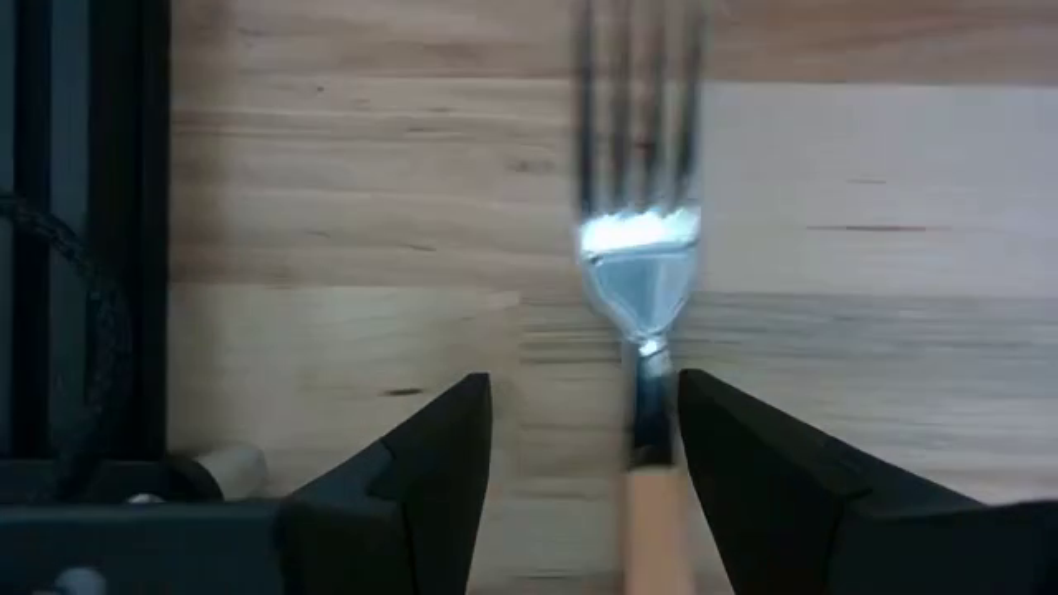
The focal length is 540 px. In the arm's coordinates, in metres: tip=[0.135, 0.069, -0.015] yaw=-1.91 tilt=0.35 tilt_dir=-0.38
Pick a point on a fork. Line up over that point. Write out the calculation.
Fork: at (640, 217)
Going straight down, the gripper lands at: (583, 395)
Error right in the picture ≈ 0.012 m
Error up in the picture ≈ 0.036 m
Picture right, in the arm's axes = (cos(yaw), sin(yaw)) = (cos(-1.91), sin(-1.91)) = (-0.333, -0.943)
Picture up, in the arm's axes = (-sin(yaw), cos(yaw)) = (0.943, -0.333)
Move = error right · picture right + error up · picture up = 0.012 · (-0.333, -0.943) + 0.036 · (0.943, -0.333) = (0.030, -0.023) m
Goal = tip + move = (0.135, 0.069) + (0.030, -0.023) = (0.165, 0.046) m
Length of the move = √(0.030² + (-0.023)²) = 0.038 m
Lined up before the move (within 0.02 m)? 0.038 ≥ 0.02, so no
